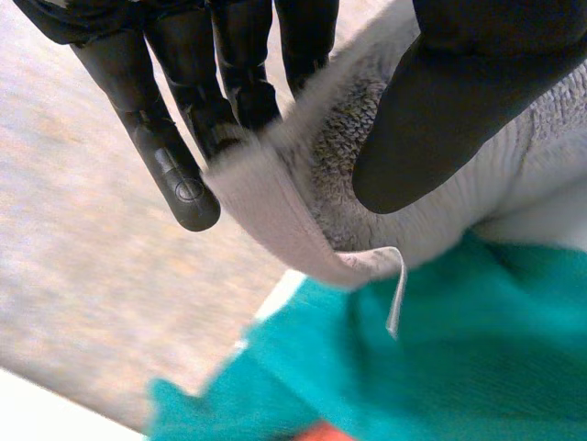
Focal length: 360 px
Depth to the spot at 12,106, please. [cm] 48.1 centimeters.
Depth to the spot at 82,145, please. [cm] 50.8 centimeters.
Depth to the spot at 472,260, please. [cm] 23.7 centimeters.
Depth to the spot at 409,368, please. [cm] 22.8 centimeters.
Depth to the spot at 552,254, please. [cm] 20.6 centimeters.
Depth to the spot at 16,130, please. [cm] 48.5 centimeters.
